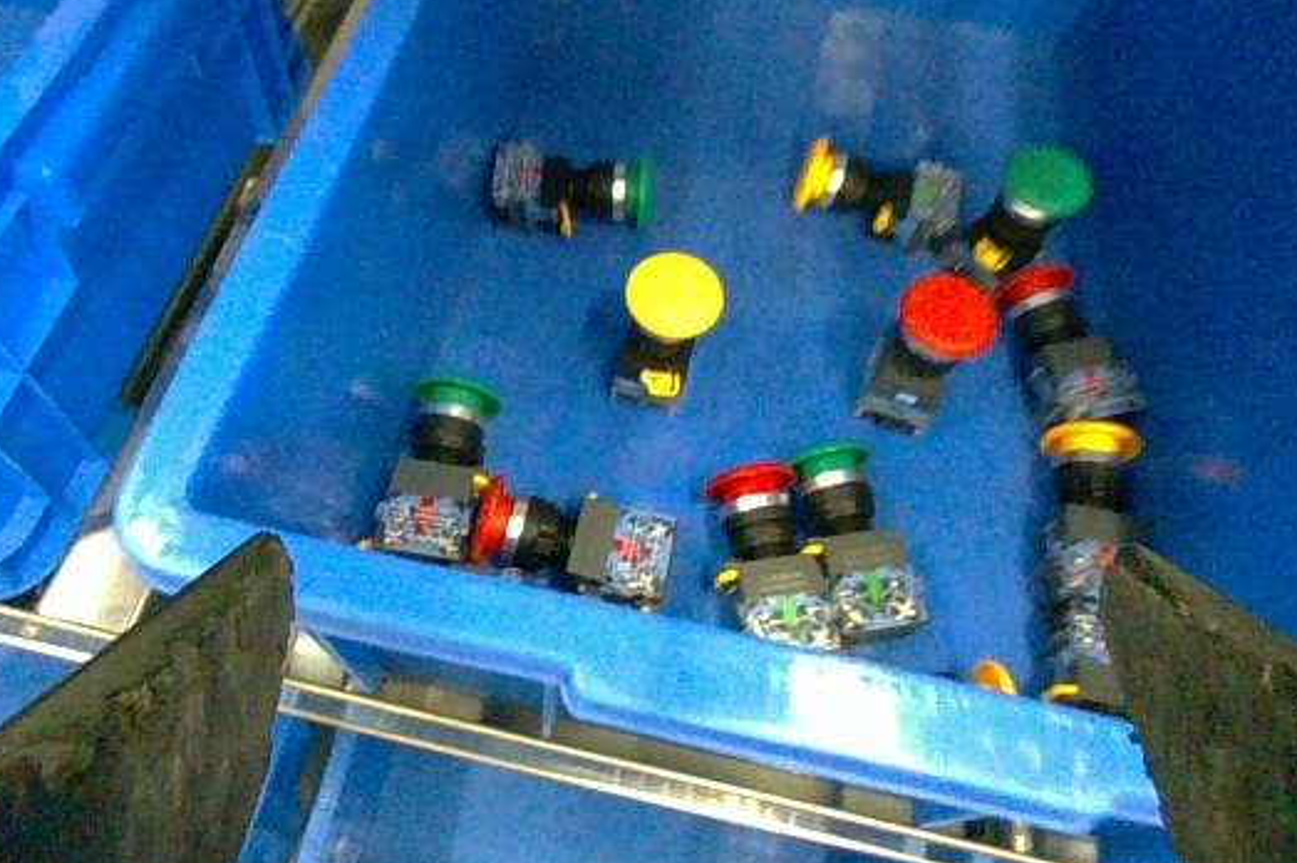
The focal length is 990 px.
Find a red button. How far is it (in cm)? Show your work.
Pixel: (948, 313)
Endpoints: (901, 317), (998, 317)
Size in the image = 998 − 901 = 97 px
Physical size ≈ 4.0 cm
Distance from the camera = focal length × physical size ÷ size in the image = 990 × 4.0 ÷ 97 = 40.8 cm
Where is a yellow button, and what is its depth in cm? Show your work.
Pixel: (673, 288)
Endpoints: (626, 297), (722, 297)
Size in the image = 722 − 626 = 96 px
Physical size ≈ 3.9 cm
Distance from the camera = focal length × physical size ÷ size in the image = 990 × 3.9 ÷ 96 = 40.2 cm
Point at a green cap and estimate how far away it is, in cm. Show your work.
Pixel: (1047, 177)
Endpoints: (1011, 161), (1089, 197)
Size in the image = √((1089 − 1011)² + (197 − 161)²) = 86 px
Physical size ≈ 3.7 cm
Distance from the camera = focal length × physical size ÷ size in the image = 990 × 3.7 ÷ 86 = 42.6 cm
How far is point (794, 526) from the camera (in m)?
0.388
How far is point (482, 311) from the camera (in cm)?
45.4
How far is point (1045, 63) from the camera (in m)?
0.570
